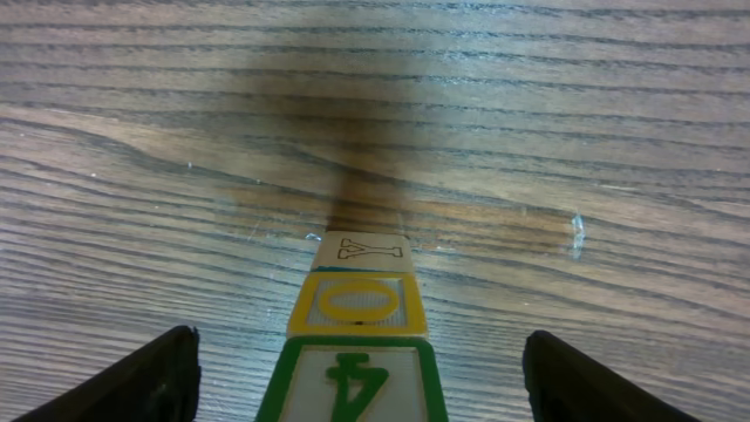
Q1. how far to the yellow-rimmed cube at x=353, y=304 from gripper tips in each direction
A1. left: 0.4 centimeters, up: 1.3 centimeters and forward: 0.1 centimeters

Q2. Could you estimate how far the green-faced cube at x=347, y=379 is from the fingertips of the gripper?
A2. ~2.8 centimeters

